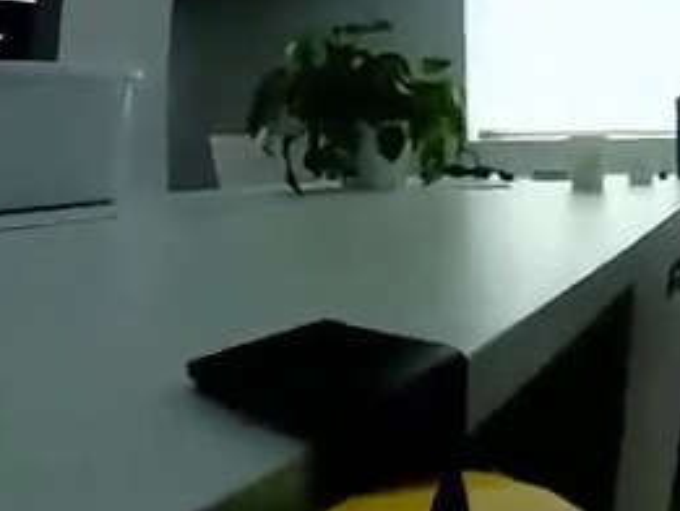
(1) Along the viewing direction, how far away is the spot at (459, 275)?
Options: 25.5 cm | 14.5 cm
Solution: 25.5 cm
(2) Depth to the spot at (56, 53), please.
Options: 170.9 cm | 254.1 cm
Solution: 254.1 cm
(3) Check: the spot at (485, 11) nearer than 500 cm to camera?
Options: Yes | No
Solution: Yes
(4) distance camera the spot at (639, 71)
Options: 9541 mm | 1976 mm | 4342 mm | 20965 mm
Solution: 1976 mm
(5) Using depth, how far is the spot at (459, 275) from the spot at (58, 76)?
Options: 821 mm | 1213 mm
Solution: 821 mm
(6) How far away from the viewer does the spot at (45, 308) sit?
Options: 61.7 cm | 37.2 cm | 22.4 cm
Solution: 22.4 cm
